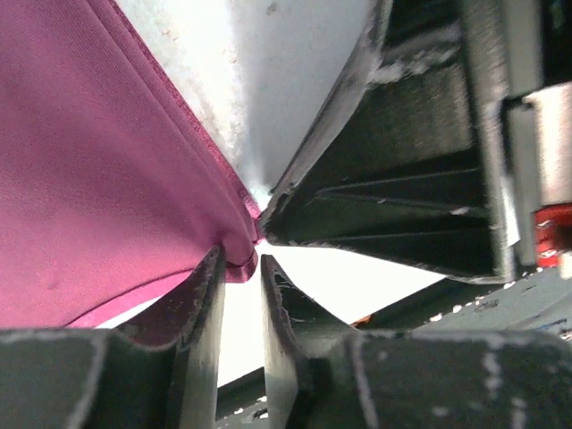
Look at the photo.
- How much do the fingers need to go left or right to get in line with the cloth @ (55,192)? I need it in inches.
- Left: 2.7in.
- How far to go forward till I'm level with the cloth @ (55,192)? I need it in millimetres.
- About 14mm.
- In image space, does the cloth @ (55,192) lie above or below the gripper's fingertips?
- Above.
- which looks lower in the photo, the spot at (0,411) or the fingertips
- The spot at (0,411).
